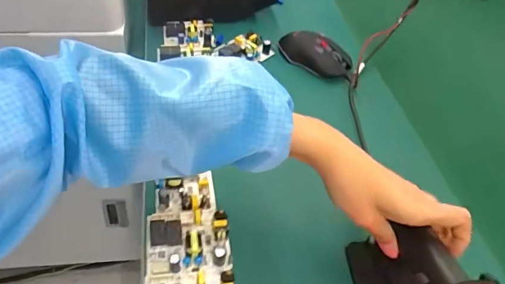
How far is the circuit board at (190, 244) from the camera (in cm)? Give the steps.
Edge pixels: (146, 246), (230, 246)
True size ≈ 8.2 cm
Size in pixels = 230 - 146 = 84 px
Focal length ≈ 410 px
Depth = focal length * true size / size in pixels = 410 * 8.2 / 84 = 40.0 cm
